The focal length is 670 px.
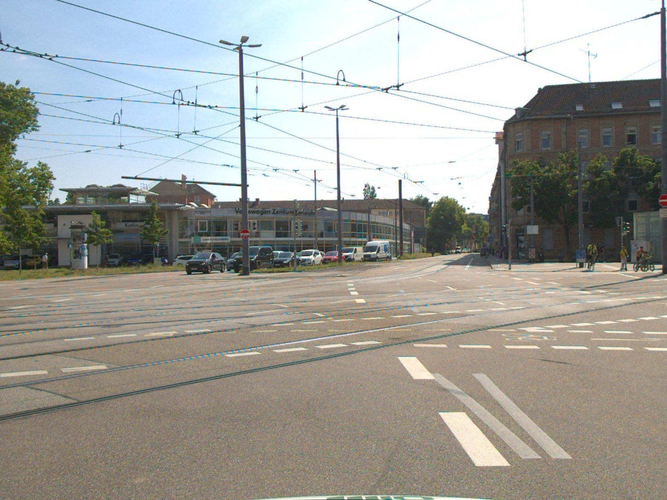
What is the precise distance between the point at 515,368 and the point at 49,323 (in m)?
10.5

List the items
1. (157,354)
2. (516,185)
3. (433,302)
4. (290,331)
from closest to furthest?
(157,354), (290,331), (433,302), (516,185)

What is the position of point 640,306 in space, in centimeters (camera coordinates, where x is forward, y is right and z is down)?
(1597, 734, 128)

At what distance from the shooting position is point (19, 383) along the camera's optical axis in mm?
7780

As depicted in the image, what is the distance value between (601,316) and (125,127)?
15.3 meters

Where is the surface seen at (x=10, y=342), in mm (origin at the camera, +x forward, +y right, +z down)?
(11469, -5459, 1493)

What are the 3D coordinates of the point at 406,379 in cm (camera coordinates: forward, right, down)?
(759, 82, 140)

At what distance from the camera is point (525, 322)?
1313cm

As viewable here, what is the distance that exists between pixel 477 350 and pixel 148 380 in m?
4.64

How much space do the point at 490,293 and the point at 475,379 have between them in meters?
14.7

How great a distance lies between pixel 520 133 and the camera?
3056 inches

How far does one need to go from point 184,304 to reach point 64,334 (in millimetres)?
7170

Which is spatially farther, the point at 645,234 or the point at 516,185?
the point at 516,185

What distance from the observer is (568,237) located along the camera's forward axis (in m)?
75.8

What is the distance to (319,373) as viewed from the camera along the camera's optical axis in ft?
26.7

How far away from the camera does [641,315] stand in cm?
1419

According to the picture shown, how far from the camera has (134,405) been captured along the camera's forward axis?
21.1 ft

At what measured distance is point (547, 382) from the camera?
7.51 m

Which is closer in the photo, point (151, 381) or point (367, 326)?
point (151, 381)

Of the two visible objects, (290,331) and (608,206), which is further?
(608,206)

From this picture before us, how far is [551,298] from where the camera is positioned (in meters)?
18.9

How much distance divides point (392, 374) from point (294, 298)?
12.9 meters

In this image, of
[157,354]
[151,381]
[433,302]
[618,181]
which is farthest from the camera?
[618,181]
